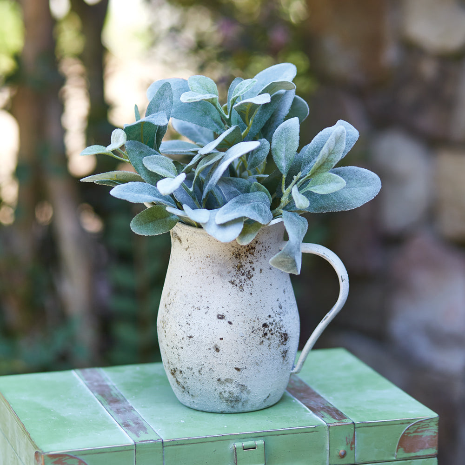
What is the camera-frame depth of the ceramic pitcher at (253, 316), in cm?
182.7
